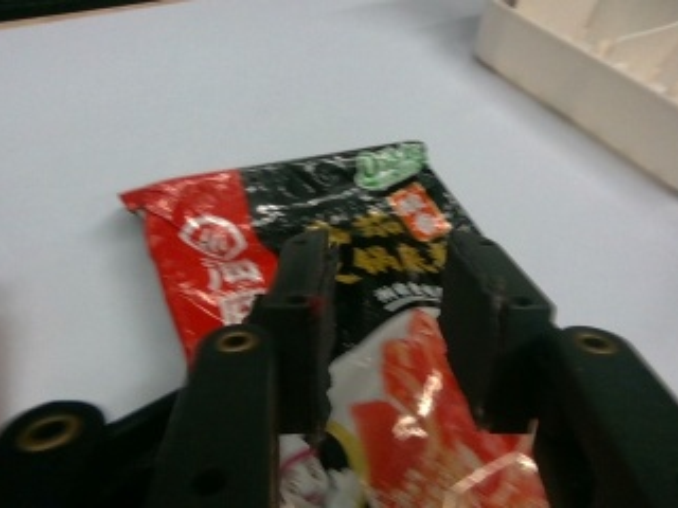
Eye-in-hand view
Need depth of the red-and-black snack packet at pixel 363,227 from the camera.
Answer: It's 21.1 cm away.
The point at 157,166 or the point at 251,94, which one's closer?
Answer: the point at 157,166
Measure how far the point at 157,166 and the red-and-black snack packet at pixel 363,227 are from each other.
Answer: Estimated: 12.0 cm.
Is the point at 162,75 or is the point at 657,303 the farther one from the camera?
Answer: The point at 162,75, I'd say.
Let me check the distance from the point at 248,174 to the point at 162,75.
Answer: I'd say 14.2 cm.
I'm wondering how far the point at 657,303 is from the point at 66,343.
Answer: My estimate is 28.2 cm.
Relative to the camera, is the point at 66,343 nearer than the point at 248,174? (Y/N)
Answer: Y
